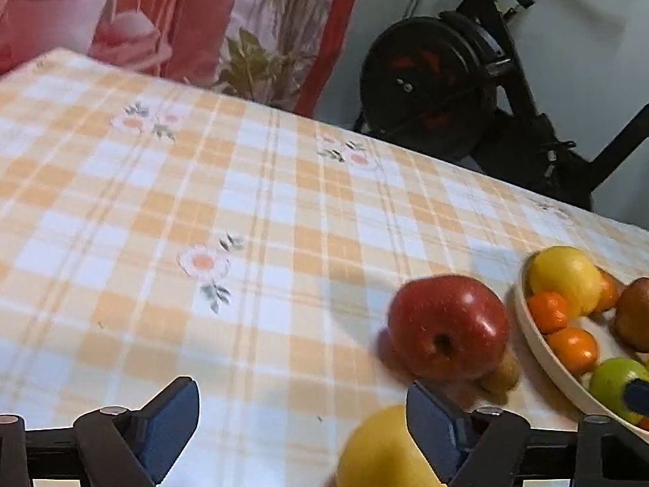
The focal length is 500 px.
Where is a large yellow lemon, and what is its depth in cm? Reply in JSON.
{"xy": [567, 272], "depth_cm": 32.4}
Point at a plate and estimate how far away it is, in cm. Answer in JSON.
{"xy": [552, 367], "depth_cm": 28.0}
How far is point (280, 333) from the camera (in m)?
0.27
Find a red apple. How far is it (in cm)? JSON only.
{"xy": [449, 329], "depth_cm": 24.1}
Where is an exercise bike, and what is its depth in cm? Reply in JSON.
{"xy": [434, 75], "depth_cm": 132.9}
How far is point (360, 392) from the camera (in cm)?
25.1
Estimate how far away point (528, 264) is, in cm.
35.7
